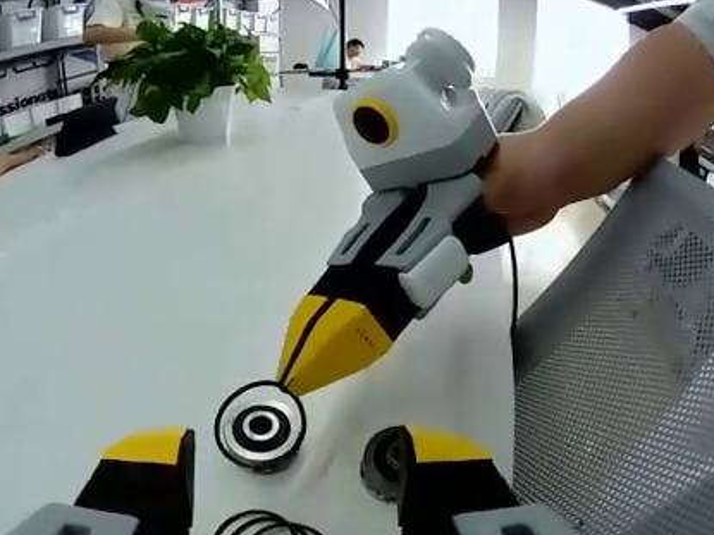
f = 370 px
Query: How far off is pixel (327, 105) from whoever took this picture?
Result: 1.230 m.
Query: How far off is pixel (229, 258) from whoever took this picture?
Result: 0.346 m.
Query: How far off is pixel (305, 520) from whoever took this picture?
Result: 0.151 m.
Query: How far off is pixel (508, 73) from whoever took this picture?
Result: 3.989 m.
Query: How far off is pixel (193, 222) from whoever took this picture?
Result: 0.408 m.
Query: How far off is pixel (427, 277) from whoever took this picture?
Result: 0.152 m.
